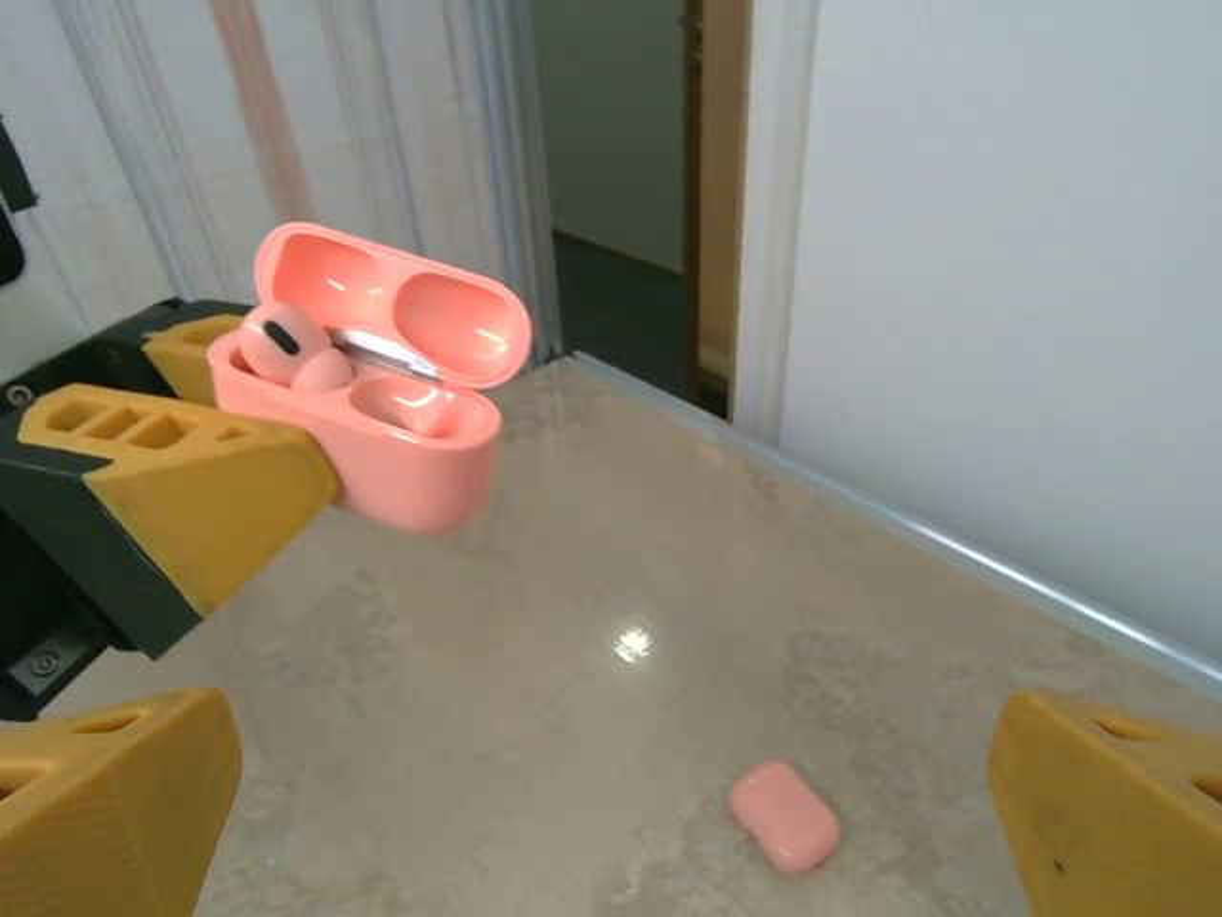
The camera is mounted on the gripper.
Q: To describe the pink case at pixel (791, 822) compared to the earbud at pixel (287, 348) in real life, which word is accurate, bigger or smaller?
A: bigger
Q: If the pink case at pixel (791, 822) were set centered on the earbud at pixel (287, 348), would some of the earbud at pixel (287, 348) still show around it when seen from above?
A: no
